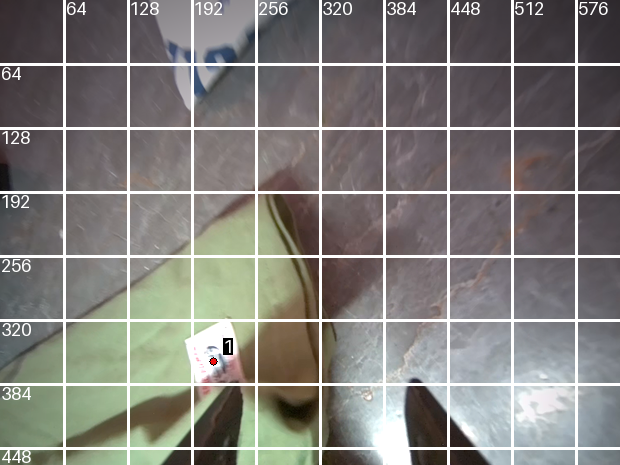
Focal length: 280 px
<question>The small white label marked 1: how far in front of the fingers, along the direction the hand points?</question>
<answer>~6.5 cm</answer>
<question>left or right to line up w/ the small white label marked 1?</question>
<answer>left</answer>
